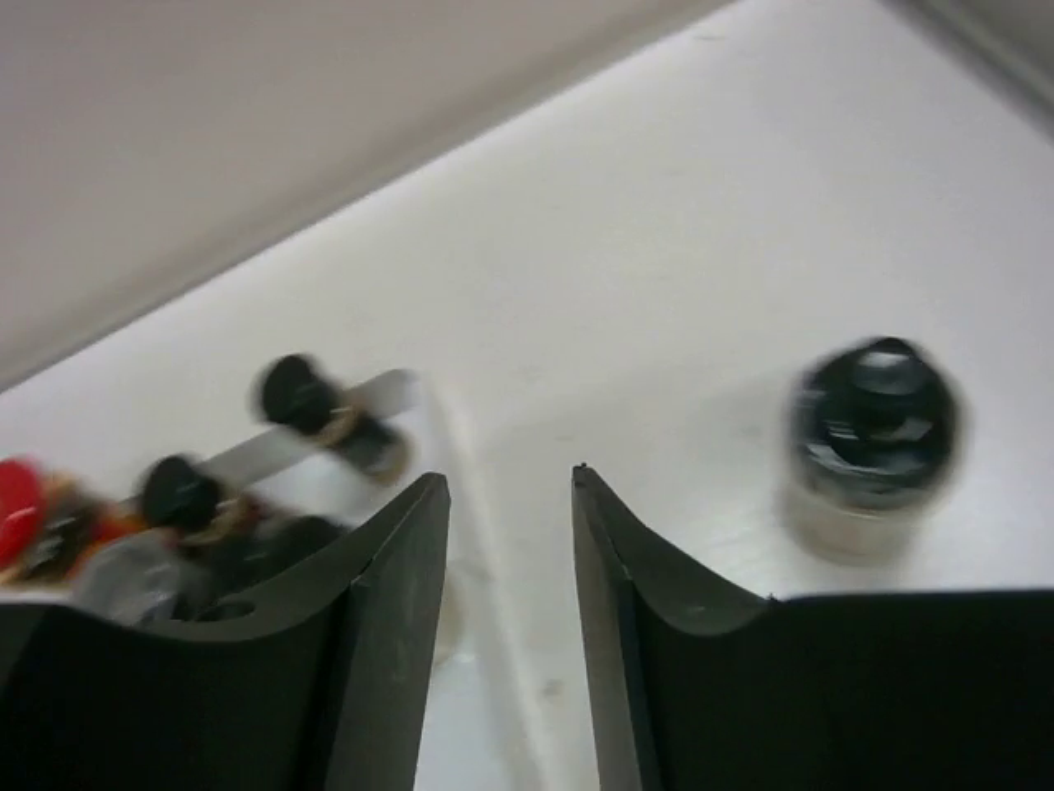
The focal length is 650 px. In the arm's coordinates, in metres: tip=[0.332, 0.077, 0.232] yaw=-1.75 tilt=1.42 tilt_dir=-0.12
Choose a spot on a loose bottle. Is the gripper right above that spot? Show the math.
Loose bottle: pixel (870, 432)
Going straight down, the gripper lands at: (680, 641)
Gap right in the image ≈ 0.091 m
Gap up in the image ≈ 0.042 m
Image right, in the arm's axes = (cos(yaw), sin(yaw)) = (cos(-1.75), sin(-1.75)) = (-0.178, -0.984)
Image up, in the arm's axes = (-sin(yaw), cos(yaw)) = (0.984, -0.178)
Move = gap right · image right + gap up · image up = 0.091 · (-0.178, -0.984) + 0.042 · (0.984, -0.178) = (0.025, -0.097) m
Target = tip + move = (0.332, 0.077) + (0.025, -0.097) = (0.357, -0.020) m
Distance to move = √(0.025² + (-0.097)²) = 0.100 m
Lined up (within 0.02 m)? 0.100 ≥ 0.02, so no
